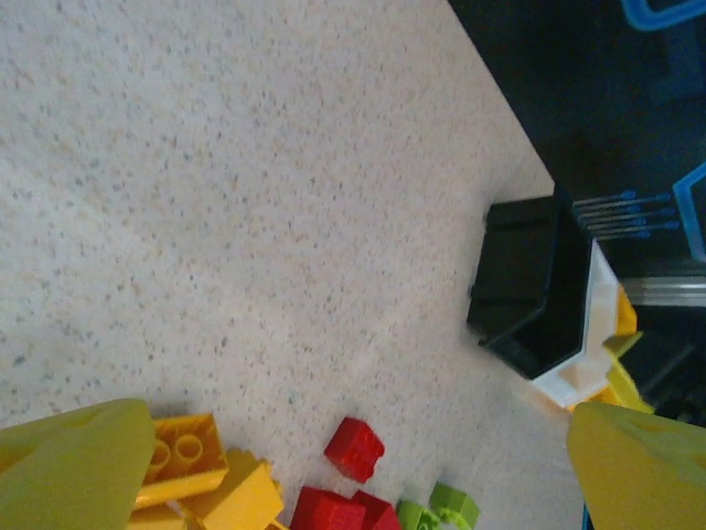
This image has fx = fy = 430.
Q1. Which vertical rule-of-thirds line is the black open-topped rectangular plastic bin at [527, 292] nearer to: left or right?
A1. right

Q2. Should the camera swing right or left to bring the black open-topped rectangular plastic bin at [527, 292] toward the centre of the view?
A2. right

